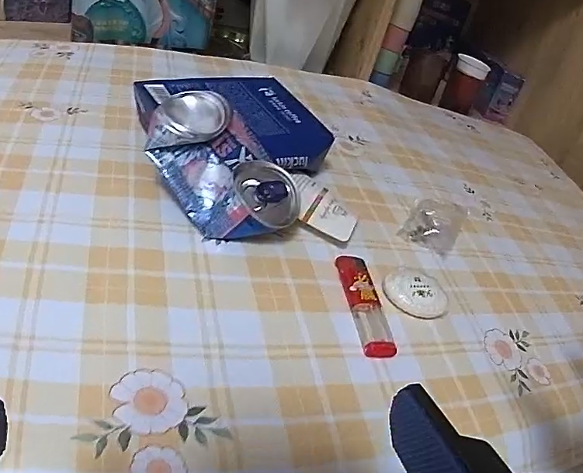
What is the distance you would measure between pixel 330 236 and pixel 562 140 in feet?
2.498

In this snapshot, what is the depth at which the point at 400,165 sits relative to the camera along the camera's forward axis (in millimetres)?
521

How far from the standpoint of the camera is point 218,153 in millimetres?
342

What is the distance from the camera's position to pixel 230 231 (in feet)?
1.061

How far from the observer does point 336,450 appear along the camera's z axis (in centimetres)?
23.4

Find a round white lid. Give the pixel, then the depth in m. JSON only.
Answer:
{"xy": [416, 293], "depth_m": 0.334}

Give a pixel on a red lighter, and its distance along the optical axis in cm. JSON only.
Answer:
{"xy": [366, 305], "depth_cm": 31.5}

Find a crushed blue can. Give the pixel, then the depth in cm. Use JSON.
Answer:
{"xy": [237, 188], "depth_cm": 32.1}

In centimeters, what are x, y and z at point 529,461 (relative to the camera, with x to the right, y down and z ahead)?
(17.2, 14.9, 27.4)

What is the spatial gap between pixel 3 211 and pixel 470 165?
1.790ft

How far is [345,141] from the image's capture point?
0.524m

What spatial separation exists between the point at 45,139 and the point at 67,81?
0.440 feet

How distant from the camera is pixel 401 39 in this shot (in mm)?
719

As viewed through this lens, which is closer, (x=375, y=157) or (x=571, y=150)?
(x=375, y=157)

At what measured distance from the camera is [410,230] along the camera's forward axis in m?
0.408

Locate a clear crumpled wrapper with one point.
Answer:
(432, 223)

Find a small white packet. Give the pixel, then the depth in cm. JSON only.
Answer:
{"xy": [328, 213], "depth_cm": 37.6}

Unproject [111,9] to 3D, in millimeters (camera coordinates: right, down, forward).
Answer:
(-228, -310, 558)

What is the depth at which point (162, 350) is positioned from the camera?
246 millimetres

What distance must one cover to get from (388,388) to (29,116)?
0.375 meters

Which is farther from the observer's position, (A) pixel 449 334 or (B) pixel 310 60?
(B) pixel 310 60

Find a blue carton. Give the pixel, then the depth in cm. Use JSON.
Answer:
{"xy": [261, 119], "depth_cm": 40.9}

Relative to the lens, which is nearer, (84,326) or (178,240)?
(84,326)
